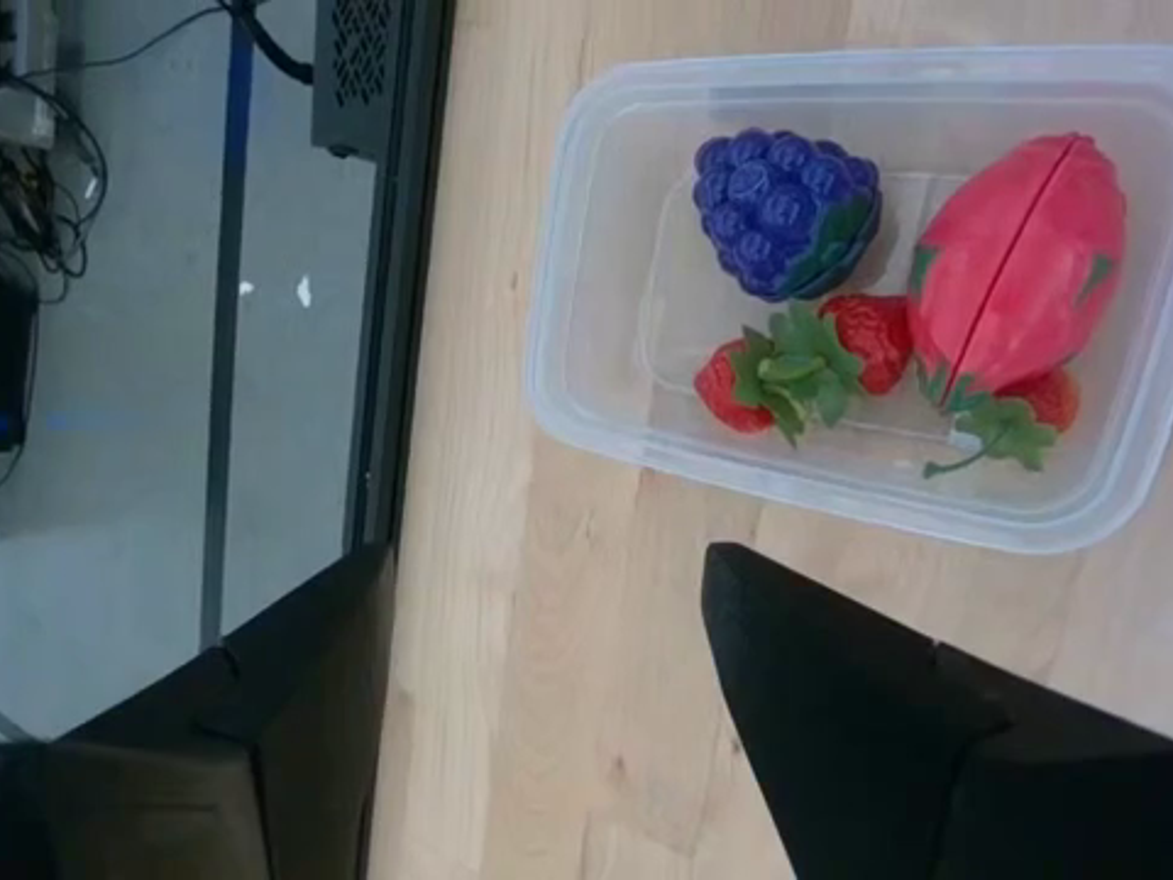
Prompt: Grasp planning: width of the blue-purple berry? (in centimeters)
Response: The physical width of the blue-purple berry comes out to 5.0 centimeters.

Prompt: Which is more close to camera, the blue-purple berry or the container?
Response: Of the blue-purple berry and the container, nearest the camera position is the blue-purple berry.

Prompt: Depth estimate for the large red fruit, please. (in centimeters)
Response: From the lens, the large red fruit is about 19.6 centimeters away.

